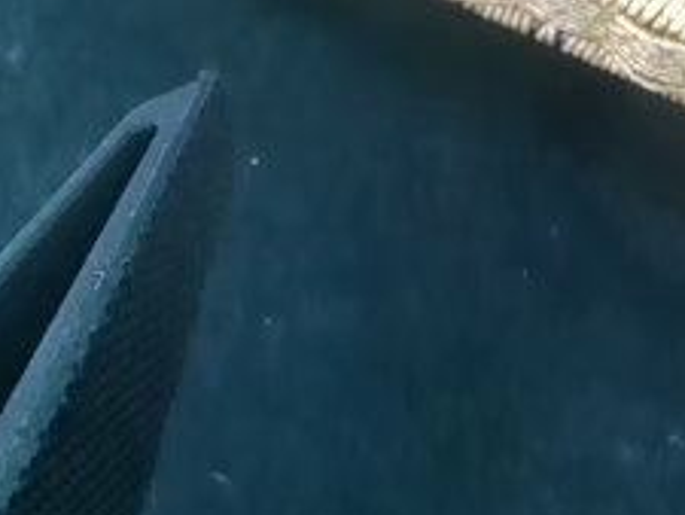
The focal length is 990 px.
what depth is the spot at pixel column 643, row 220 at
(in mm) Answer in JSON.

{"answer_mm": 247}

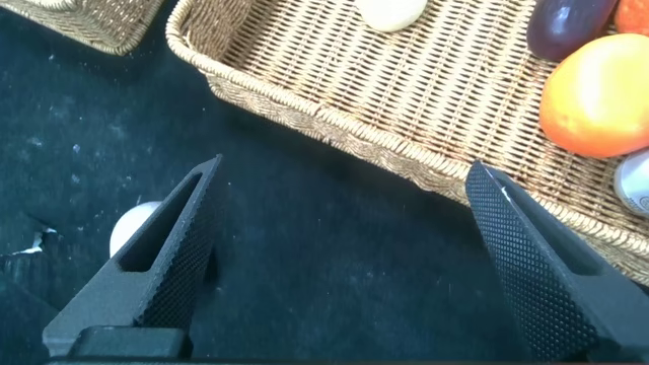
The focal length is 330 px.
what depth is the spot at pixel column 50, row 104 at
(in mm) Answer in JSON.

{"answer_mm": 321}

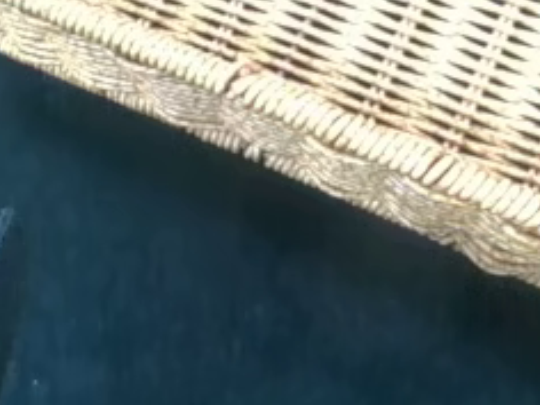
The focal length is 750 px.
what depth is the spot at pixel column 321, row 310 at
(in mm) Answer in JSON.

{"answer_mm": 241}

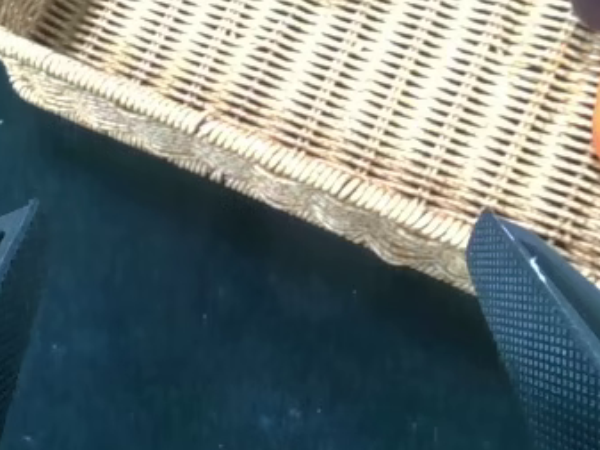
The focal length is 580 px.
what depth is the spot at pixel column 98, row 130 at
(in mm) Answer in JSON.

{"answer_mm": 273}

